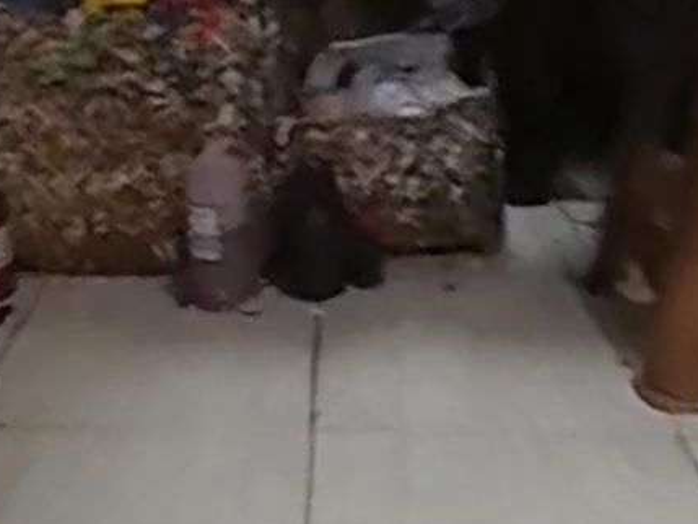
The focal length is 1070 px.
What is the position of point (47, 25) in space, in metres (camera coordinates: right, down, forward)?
(-0.399, -0.314, 1.394)

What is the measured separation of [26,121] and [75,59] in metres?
0.149

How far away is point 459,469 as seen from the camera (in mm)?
1087

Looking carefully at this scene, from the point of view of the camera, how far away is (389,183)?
4.910ft

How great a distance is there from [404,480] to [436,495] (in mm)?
41

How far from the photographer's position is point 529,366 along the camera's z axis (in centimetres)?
129.1

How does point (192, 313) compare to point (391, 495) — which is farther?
point (192, 313)

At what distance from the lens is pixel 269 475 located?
110.6 cm

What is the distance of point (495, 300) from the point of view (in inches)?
57.21

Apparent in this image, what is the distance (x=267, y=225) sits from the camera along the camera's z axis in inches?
58.21

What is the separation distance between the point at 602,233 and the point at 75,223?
2.612ft

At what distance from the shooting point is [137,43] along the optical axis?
1.428 m

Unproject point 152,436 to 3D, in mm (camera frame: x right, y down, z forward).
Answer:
(-213, 189, 1151)

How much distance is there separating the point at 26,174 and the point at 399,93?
0.573m

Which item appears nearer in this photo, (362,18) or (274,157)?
(274,157)

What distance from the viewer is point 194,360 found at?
133.6 centimetres

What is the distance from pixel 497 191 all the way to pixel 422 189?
0.111 metres

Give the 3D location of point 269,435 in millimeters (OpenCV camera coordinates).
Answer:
(-87, 189, 1167)

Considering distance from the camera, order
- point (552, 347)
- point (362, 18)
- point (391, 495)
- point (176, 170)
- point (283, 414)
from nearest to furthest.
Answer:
point (391, 495) → point (283, 414) → point (552, 347) → point (176, 170) → point (362, 18)

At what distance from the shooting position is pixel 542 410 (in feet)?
3.944

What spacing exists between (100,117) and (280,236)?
0.300 meters

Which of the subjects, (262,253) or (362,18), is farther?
(362,18)

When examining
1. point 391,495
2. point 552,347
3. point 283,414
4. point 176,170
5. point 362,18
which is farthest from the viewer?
point 362,18
